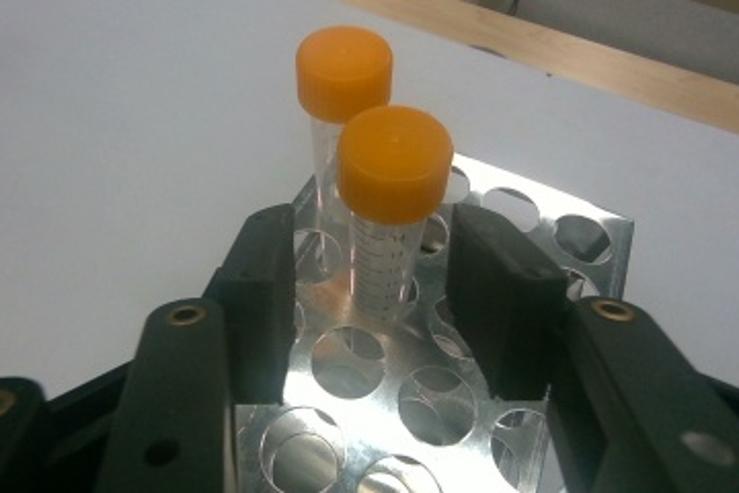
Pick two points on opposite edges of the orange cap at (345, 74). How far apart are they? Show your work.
Physical size: about 1.9 cm
Opposite edges: (298, 74), (391, 74)
Apparent size = 391 - 298 = 93 px
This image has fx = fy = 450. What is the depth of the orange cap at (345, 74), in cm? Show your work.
Distance = focal length * physical size / apparent size = 450 * 1.9 / 93 = 9.2 cm
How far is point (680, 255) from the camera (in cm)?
22.7
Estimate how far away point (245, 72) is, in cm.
28.8
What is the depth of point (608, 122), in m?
0.282
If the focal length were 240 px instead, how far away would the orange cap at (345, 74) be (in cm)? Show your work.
Distance = focal length * physical size / apparent size = 240 * 1.9 / 93 = 4.9 cm
